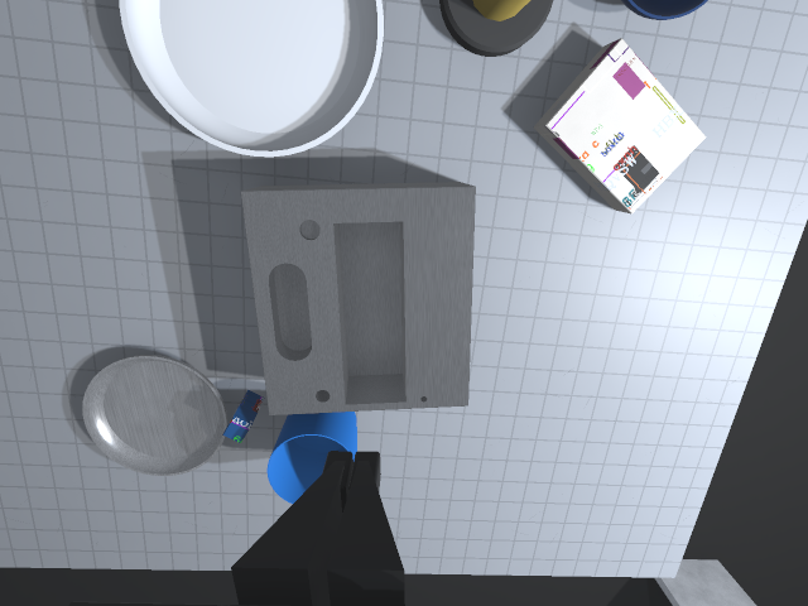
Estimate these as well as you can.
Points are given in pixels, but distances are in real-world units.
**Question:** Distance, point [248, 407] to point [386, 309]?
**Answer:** ~16.6cm.

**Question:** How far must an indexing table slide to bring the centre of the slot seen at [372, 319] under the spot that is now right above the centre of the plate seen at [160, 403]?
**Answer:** ~24.9cm.

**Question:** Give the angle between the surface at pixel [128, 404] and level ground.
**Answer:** ~0°.

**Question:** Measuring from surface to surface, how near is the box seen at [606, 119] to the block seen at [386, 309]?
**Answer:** ~7.9cm.

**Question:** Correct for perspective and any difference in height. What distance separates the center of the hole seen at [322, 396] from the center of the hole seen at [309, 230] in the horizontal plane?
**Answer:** ~14.7cm.

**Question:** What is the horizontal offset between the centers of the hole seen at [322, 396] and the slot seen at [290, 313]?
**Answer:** ~8.1cm.

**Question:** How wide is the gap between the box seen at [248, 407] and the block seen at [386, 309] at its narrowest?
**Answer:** ~2.9cm.

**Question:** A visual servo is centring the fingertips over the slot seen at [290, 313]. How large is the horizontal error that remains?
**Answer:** ~7.2cm.

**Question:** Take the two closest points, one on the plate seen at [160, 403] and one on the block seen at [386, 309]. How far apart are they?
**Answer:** ~6.0cm.

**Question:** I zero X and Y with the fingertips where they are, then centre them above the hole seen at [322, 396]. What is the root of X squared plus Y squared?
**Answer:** ~11.9cm.

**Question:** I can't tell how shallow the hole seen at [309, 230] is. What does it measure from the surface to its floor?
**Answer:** ~0.6cm.

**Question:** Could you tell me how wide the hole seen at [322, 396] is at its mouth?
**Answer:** ~1.2cm.

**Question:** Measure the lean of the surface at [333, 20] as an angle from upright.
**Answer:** ~90°.

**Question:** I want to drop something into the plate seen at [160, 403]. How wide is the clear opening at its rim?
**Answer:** ~13.3cm.

